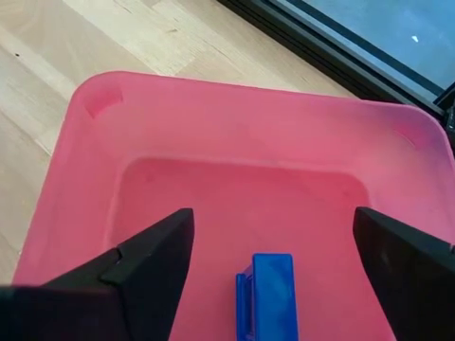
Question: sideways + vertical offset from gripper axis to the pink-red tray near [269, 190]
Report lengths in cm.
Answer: The gripper should go 0.3 cm to the right and 3.0 cm down.

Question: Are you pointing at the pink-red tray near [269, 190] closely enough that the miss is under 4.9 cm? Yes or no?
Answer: Yes

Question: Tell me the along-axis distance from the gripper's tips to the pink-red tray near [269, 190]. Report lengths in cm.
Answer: Something like 9.1 cm.

